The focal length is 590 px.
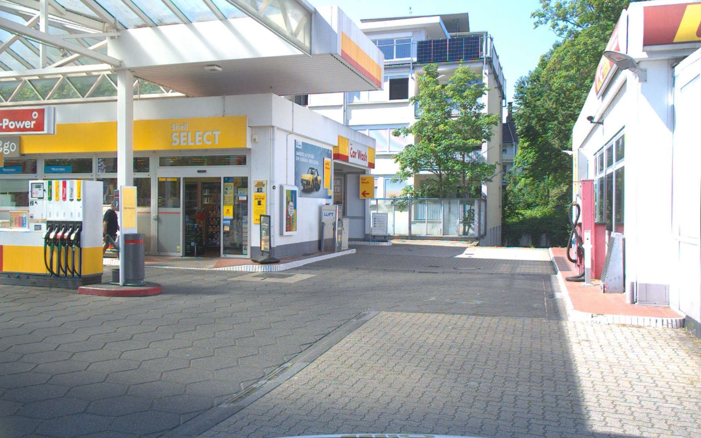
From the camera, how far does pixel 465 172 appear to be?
28725mm

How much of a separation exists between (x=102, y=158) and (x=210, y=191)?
3668mm

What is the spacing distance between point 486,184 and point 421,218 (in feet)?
13.0

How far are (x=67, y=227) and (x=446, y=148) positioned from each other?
20.5 meters

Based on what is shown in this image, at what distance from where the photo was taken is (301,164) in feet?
58.3

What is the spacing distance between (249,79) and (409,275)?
288 inches

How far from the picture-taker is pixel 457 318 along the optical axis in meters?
8.39

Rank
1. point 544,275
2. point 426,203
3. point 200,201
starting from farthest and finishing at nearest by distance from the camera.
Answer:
point 426,203
point 200,201
point 544,275

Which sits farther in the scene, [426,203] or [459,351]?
[426,203]

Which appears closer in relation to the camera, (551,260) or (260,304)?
(260,304)

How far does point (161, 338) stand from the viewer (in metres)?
7.17

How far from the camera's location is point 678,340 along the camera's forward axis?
7158mm

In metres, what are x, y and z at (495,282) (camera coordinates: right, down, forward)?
(2.91, 1.33, 12.33)

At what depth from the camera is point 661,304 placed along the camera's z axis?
8.91 meters

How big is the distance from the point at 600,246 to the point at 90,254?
33.5ft

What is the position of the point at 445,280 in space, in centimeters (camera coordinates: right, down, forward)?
(191, 132, 1267)

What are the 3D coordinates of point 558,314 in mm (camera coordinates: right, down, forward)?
(3027, 1416, 8838)

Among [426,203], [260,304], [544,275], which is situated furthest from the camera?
[426,203]

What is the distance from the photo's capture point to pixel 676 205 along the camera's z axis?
8.87 metres

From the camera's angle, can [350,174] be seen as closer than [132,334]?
No

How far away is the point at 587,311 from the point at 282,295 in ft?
16.7

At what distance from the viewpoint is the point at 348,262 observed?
1681 centimetres

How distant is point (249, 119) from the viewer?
1555 centimetres
